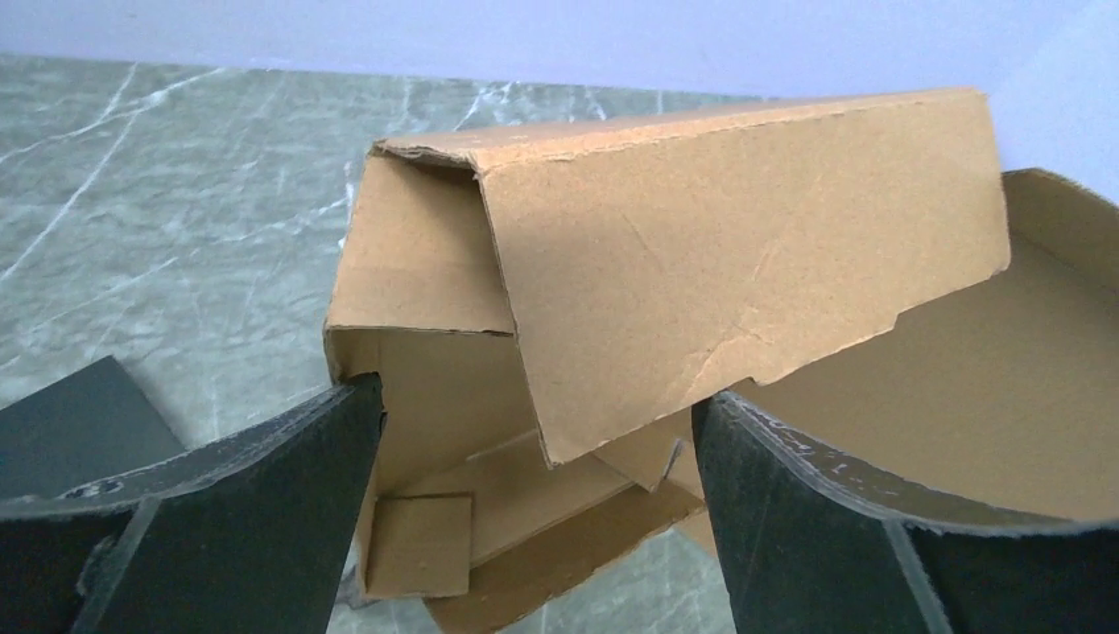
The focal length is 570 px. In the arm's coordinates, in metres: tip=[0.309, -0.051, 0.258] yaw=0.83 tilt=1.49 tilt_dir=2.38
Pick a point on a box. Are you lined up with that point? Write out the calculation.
Box: pixel (599, 267)
Spot straight below the gripper: (534, 387)
Offset right in the picture ≈ 0.003 m
Offset up in the picture ≈ 0.006 m
Picture right, in the arm's axes = (cos(yaw), sin(yaw)) = (cos(0.83), sin(0.83)) = (0.675, 0.738)
Picture up, in the arm's axes = (-sin(yaw), cos(yaw)) = (-0.738, 0.675)
Move = offset right × picture right + offset up × picture up = 0.003 × (0.675, 0.738) + 0.006 × (-0.738, 0.675) = (-0.002, 0.006) m
New position = tip + move = (0.309, -0.051) + (-0.002, 0.006) = (0.307, -0.045) m
Distance to move = √((-0.002)² + 0.006²) = 0.006 m
Lined up (within 0.02 m)? 0.006 < 0.02, so yes
